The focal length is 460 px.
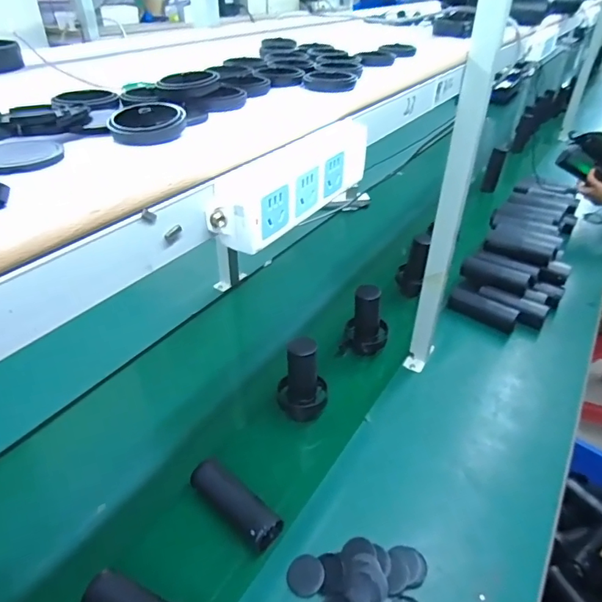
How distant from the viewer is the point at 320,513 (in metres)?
0.735

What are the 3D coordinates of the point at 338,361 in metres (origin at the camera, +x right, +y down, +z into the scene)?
(0.089, 0.144, 1.092)

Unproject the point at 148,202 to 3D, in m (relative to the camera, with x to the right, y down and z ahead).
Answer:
(-0.089, -0.057, 0.268)

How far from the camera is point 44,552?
1051 millimetres

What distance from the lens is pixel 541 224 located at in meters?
1.234

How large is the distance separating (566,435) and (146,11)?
219.5cm

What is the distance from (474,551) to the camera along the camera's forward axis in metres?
0.691

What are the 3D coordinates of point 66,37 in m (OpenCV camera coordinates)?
(-0.856, -0.963, 1.684)

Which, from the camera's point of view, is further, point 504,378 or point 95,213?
point 504,378

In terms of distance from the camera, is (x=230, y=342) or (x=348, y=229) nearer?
(x=230, y=342)

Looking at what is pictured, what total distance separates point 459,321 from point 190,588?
784 mm

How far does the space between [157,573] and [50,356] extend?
1.937 feet

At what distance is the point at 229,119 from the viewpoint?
38.7 centimetres

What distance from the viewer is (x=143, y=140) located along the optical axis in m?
0.327

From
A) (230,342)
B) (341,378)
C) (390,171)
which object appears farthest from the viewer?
(390,171)

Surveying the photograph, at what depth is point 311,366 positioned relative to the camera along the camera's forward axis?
0.841 m

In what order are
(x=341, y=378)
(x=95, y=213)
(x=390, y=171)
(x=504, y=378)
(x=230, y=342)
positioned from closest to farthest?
1. (x=95, y=213)
2. (x=504, y=378)
3. (x=341, y=378)
4. (x=230, y=342)
5. (x=390, y=171)

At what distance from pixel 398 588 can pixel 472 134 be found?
0.683m

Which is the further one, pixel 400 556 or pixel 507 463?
pixel 507 463

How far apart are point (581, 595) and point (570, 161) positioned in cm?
117.0

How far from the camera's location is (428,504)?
2.519 feet

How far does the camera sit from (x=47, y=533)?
1051 millimetres

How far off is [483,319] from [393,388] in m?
0.315
